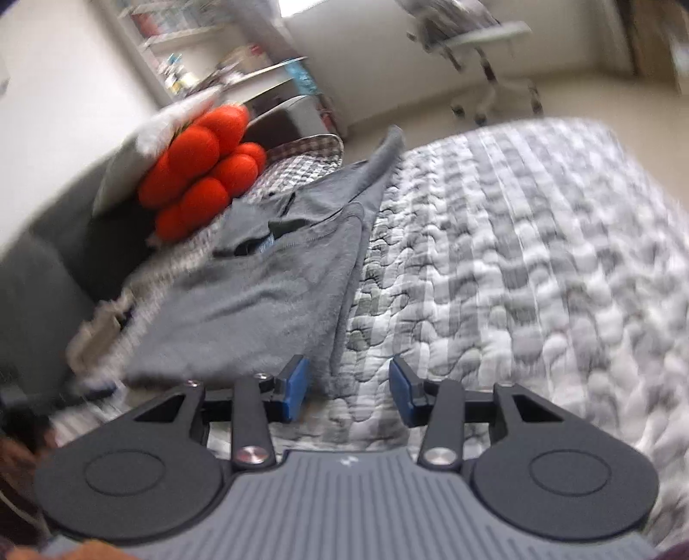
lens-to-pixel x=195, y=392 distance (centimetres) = 8.1
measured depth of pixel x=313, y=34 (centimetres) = 173.5
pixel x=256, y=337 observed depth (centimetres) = 24.4
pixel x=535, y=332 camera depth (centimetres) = 14.6
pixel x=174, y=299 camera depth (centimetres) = 37.8
